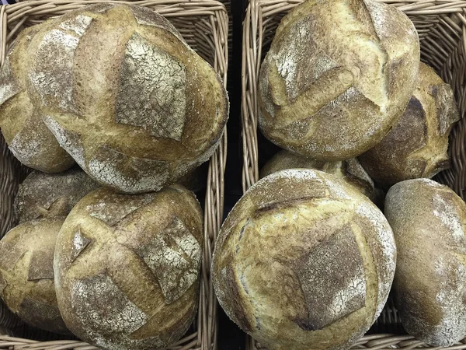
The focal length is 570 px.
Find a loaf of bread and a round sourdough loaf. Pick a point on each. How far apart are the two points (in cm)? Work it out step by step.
Loaf of bread: pixel (125, 95), depth: about 67.2 cm
Round sourdough loaf: pixel (416, 134), depth: about 83.7 cm
Gap in the image plane: about 40.0 cm
Depth gap = 83.7 - 67.2 = 16.5 cm
Total distance = sqrt(gap in the image plane^2 + depth gap^2) = sqrt(40.0^2 + 16.5^2) = 43.3 cm
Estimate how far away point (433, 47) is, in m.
0.927
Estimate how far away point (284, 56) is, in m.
0.787
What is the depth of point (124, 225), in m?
0.731
